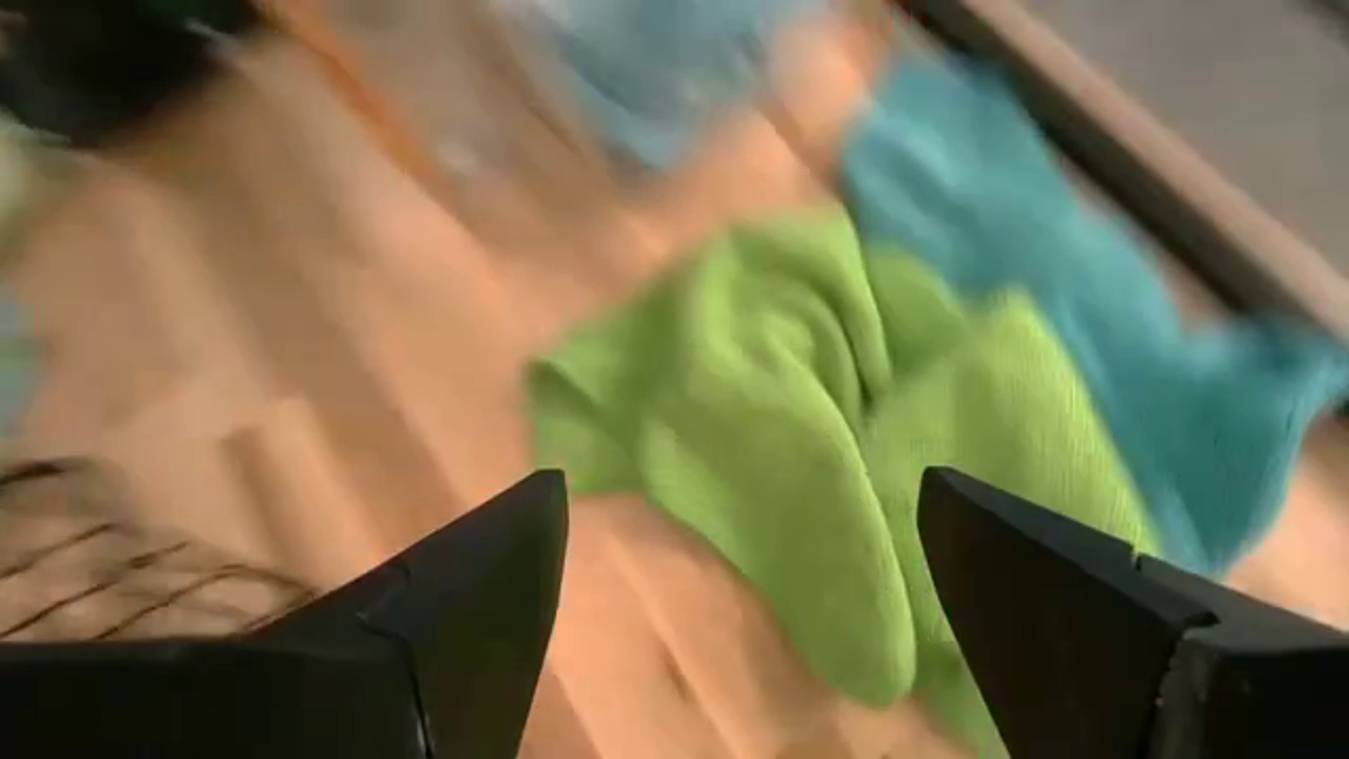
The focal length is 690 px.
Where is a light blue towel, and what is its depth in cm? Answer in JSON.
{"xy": [1210, 397], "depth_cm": 23.4}
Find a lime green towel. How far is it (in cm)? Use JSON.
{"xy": [761, 399], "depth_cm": 24.6}
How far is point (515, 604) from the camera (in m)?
0.082
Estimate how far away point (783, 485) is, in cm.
25.3
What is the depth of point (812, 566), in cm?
25.2
